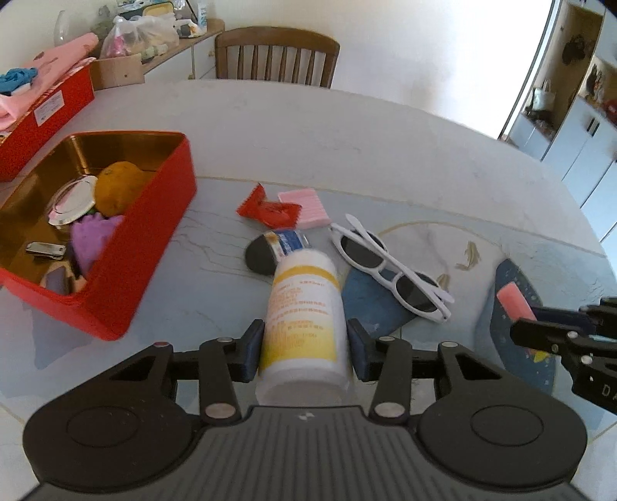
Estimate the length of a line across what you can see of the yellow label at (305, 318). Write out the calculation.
Real span ~ 3.0 cm
Opposite edges: (266, 317), (332, 319)
Span in pixels = sqrt((332 - 266)**2 + (319 - 317)**2) = 66 px
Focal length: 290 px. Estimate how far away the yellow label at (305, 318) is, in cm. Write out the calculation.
Depth = focal length * real span / span in pixels = 290 * 3.0 / 66 = 13.2 cm
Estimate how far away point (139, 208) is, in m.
0.179
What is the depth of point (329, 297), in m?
0.137
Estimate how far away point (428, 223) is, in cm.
28.7
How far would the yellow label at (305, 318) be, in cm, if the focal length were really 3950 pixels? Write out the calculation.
Depth = focal length * real span / span in pixels = 3950 * 3.0 / 66 = 179.5 cm
